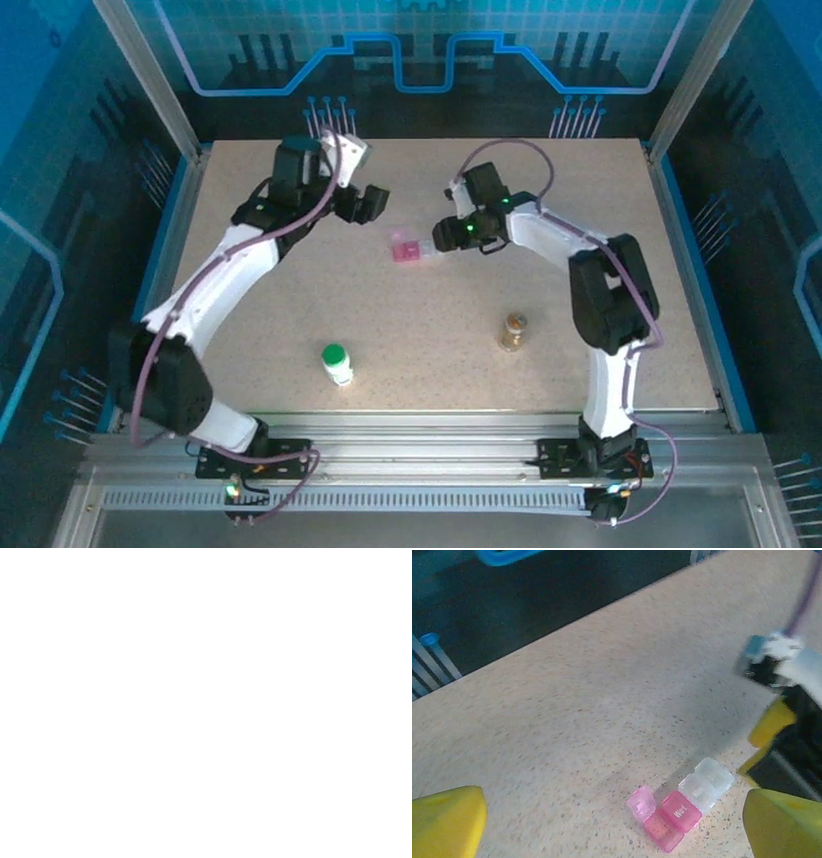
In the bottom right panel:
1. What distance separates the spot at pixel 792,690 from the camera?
267 millimetres
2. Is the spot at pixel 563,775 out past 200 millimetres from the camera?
Yes
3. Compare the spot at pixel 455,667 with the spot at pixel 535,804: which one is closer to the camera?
The spot at pixel 535,804
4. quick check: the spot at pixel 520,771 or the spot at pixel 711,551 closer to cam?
The spot at pixel 520,771
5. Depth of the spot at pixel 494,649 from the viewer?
462 millimetres
